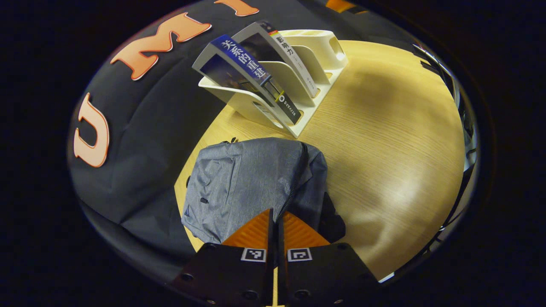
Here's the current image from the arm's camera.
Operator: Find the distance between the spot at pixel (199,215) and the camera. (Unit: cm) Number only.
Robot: 26.4
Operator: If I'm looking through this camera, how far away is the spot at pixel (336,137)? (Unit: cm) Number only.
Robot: 22.3
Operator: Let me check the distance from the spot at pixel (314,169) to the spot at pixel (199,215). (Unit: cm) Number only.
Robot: 28.0
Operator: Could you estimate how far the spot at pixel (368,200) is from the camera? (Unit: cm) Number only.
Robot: 15.4
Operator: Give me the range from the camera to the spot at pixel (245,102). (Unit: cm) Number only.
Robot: 22.9
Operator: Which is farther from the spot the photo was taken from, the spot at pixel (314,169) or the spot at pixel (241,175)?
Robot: spot at pixel (241,175)
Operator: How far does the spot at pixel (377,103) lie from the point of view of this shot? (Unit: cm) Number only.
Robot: 19.5
